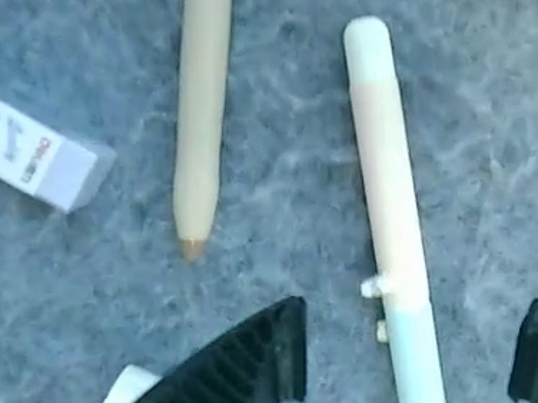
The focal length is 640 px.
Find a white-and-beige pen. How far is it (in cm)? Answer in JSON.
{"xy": [392, 252], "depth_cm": 16.1}
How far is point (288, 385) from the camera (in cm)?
11.7
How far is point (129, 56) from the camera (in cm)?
16.4
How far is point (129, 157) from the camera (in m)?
0.166
